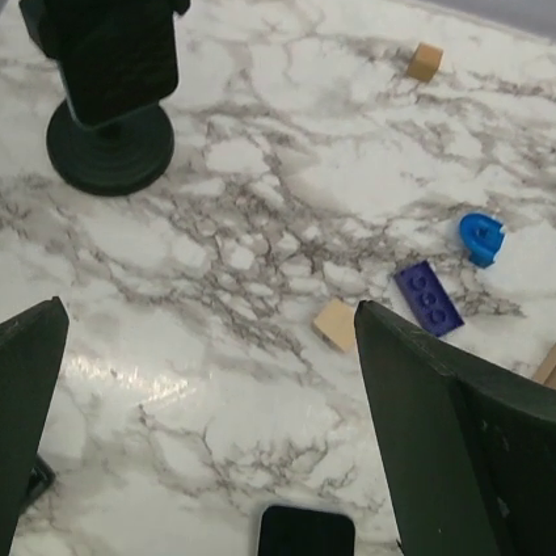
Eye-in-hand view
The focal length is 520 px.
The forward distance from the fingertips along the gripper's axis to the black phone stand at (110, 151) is 27 centimetres.
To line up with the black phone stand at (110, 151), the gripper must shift left.
